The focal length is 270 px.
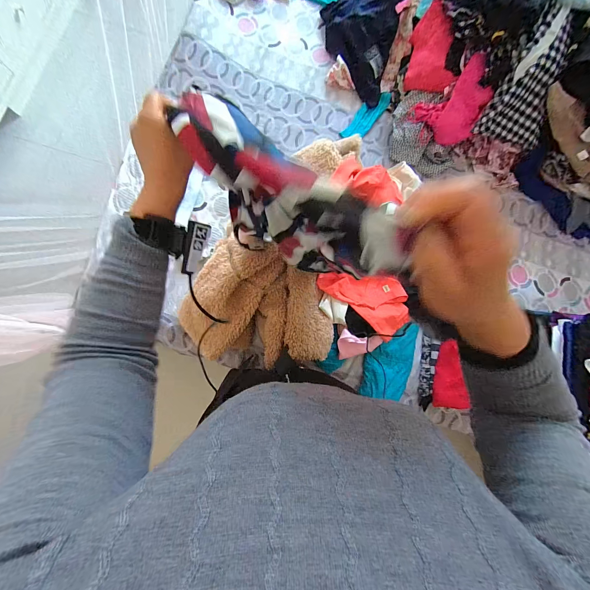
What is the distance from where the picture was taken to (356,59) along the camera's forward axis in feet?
3.165

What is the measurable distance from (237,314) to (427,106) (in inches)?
36.05

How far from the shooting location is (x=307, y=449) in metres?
0.194

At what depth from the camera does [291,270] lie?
74.7 cm

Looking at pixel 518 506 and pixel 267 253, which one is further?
pixel 267 253

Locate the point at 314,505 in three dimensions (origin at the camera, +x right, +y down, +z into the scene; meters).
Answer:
(0.012, 0.129, 0.167)

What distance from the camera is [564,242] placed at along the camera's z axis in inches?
39.28

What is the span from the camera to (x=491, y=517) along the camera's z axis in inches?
7.07

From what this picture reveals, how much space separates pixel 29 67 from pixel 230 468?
2127 mm

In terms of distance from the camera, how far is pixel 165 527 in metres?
0.151

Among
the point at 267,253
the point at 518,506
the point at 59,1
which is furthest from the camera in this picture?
the point at 59,1

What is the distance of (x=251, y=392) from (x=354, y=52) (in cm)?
120.9

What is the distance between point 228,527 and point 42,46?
2224 mm

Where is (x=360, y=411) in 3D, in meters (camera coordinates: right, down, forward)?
(0.055, 0.098, 0.232)

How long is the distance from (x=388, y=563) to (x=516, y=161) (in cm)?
126.3

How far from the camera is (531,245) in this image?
98.4 centimetres

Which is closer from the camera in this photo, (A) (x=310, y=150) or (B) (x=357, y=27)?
(A) (x=310, y=150)

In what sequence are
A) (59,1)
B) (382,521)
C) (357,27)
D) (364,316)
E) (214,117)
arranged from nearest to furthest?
(382,521)
(214,117)
(364,316)
(357,27)
(59,1)

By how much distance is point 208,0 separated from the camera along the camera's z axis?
0.967 m

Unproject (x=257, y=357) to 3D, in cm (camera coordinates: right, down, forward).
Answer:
(-11.8, 19.4, 85.2)

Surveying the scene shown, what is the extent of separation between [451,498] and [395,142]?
1.064 metres

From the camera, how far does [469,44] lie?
854 mm

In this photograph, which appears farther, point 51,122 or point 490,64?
point 51,122
